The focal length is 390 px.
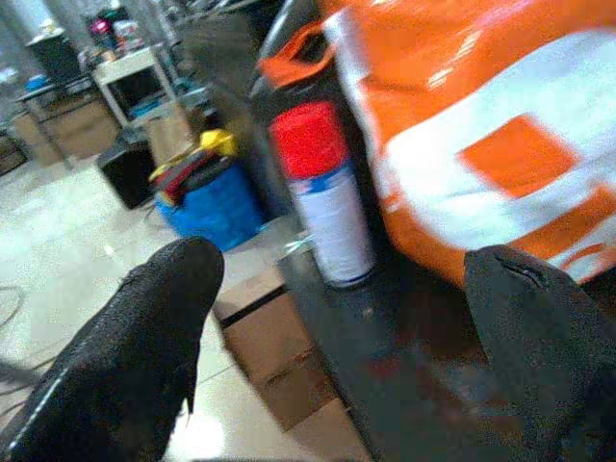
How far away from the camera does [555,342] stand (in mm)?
66

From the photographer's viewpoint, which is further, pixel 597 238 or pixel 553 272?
pixel 597 238

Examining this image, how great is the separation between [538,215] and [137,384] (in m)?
0.293

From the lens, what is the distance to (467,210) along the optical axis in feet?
0.937

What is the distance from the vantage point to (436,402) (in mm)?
302

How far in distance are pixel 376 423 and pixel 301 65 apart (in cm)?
32.7

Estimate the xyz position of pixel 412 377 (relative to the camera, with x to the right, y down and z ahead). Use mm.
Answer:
(85, 121, 324)

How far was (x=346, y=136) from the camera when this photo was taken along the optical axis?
0.371m

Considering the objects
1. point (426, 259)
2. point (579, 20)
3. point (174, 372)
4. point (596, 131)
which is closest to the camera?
point (174, 372)

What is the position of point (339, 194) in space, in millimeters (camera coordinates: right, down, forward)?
(26, -34, 361)

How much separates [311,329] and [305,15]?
1.080 ft

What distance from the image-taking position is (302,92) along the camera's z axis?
1.259 feet

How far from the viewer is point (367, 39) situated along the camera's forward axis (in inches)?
10.22

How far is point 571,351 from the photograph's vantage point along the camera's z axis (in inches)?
2.49

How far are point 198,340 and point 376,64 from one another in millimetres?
239

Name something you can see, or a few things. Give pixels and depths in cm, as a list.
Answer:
- spray can (323, 192): 35.6 cm

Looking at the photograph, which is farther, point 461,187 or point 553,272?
point 461,187

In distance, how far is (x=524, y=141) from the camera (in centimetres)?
25.5
